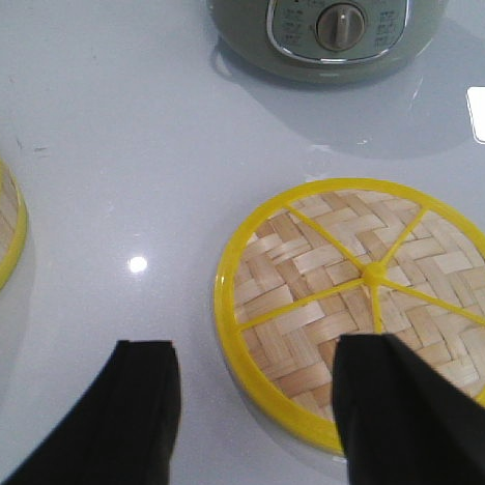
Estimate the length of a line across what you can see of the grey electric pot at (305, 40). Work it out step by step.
Real span ≈ 19.6 cm
Edges: (226, 41), (429, 41)
Apparent span = 429 - 226 = 203 px
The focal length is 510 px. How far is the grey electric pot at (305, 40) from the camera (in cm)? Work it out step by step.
Depth = focal length * real span / apparent span = 510 * 19.6 / 203 = 49.2 cm
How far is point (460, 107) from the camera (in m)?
0.505
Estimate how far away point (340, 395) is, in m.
0.103
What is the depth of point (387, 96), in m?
0.513
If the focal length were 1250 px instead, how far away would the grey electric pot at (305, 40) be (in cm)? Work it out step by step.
Depth = focal length * real span / apparent span = 1250 * 19.6 / 203 = 120.7 cm
